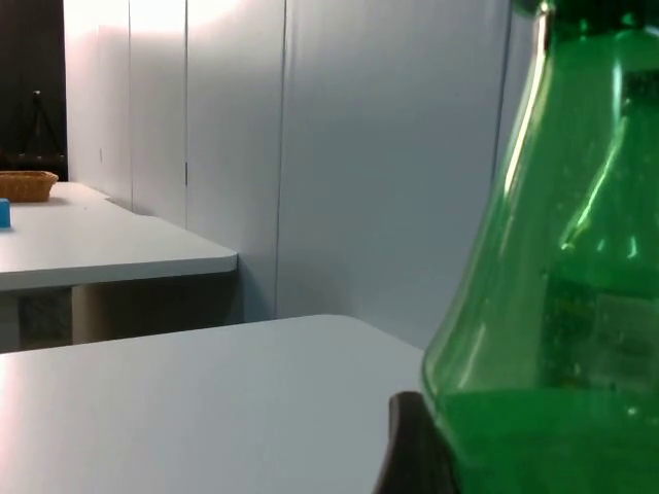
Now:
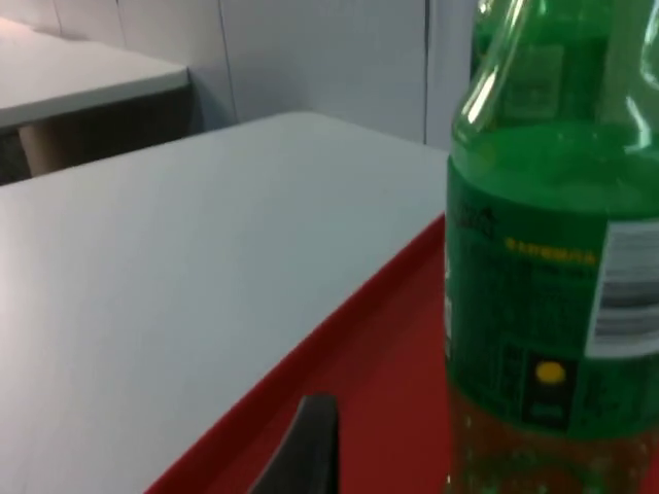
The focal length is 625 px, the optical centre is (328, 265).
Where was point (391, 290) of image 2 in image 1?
out of view
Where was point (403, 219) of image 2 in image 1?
hidden
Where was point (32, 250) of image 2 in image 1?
[0, 437]
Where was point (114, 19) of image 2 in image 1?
[181, 200]
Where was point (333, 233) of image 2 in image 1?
[352, 474]
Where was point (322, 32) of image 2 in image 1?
[375, 241]
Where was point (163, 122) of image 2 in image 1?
[204, 302]
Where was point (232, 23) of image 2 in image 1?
[288, 219]
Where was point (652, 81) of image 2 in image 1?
out of view
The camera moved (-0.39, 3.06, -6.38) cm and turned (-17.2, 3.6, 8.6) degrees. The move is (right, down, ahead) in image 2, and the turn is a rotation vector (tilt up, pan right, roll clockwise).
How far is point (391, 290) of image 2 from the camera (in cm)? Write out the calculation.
Match in image 1: out of view, so can't triangulate
Depth by eye ~ 37.7 cm
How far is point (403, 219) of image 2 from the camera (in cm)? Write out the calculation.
Match in image 1: hidden, so can't triangulate
Depth by eye ~ 48.3 cm
